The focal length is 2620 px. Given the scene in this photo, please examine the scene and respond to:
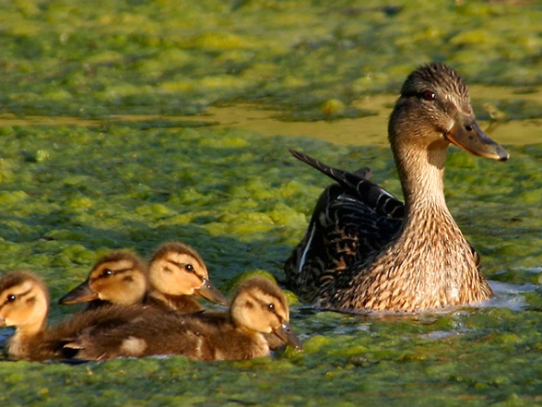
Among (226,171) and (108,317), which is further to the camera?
(226,171)

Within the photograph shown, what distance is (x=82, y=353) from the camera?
11.2 m

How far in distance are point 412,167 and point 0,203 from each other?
3219mm

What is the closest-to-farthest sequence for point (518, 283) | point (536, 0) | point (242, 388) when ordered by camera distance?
point (242, 388) < point (518, 283) < point (536, 0)

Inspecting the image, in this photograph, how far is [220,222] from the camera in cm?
1605

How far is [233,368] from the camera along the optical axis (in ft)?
36.6

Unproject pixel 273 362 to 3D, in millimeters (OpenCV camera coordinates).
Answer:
(10, 693, 11429)

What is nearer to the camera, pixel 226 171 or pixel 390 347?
pixel 390 347

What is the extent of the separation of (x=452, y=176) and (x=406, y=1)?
811cm

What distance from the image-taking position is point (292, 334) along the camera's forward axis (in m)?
11.7

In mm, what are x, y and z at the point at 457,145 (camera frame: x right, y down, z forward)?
(975, -303, 13661)

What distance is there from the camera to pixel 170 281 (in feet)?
41.7

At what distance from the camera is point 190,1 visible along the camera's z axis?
2587 centimetres

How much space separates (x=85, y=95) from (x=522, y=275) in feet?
25.1

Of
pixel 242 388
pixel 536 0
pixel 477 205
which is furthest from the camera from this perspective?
pixel 536 0

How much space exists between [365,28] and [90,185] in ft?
25.3

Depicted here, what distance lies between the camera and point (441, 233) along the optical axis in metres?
13.9

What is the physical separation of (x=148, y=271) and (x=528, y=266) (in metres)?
2.65

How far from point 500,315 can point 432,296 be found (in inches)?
30.5

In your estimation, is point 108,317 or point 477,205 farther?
point 477,205

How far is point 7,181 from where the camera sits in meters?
17.2

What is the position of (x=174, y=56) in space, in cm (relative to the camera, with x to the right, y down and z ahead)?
(-85, -129, 2308)

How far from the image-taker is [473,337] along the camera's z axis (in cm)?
1223
